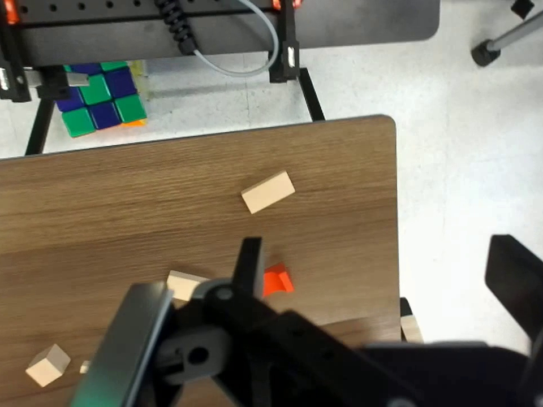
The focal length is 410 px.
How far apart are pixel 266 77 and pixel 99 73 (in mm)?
443

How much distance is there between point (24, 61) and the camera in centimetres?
45.0

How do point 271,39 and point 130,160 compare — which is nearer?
point 271,39

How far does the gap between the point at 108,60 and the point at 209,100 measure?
0.80 metres

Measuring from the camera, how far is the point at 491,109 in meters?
1.29

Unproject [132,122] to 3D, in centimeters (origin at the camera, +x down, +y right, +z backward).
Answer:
(-22.0, -37.3, -116.4)

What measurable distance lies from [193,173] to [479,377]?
17.45 inches

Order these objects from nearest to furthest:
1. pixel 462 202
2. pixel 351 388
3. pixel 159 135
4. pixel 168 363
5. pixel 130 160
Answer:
pixel 351 388
pixel 168 363
pixel 130 160
pixel 159 135
pixel 462 202

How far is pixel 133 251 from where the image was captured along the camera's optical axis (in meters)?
0.52

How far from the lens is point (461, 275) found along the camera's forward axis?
148.2 centimetres

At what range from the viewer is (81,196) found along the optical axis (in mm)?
493

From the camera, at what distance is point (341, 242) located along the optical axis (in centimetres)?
54.3

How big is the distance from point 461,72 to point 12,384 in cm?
131.3

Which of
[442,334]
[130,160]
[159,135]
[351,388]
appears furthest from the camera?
[442,334]

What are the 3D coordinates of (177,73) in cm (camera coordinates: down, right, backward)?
(-36.9, -26.5, -120.9)

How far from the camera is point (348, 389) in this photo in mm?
72

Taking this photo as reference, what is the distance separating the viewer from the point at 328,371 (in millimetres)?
78

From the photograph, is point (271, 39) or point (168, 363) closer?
point (168, 363)

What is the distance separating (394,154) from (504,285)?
38.6 cm

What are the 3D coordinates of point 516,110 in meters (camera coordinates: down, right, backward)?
(-0.306, 0.802, -1.299)

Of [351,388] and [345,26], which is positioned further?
[345,26]

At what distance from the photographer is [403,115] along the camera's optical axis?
1.27m

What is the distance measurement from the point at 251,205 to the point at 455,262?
3.935 feet
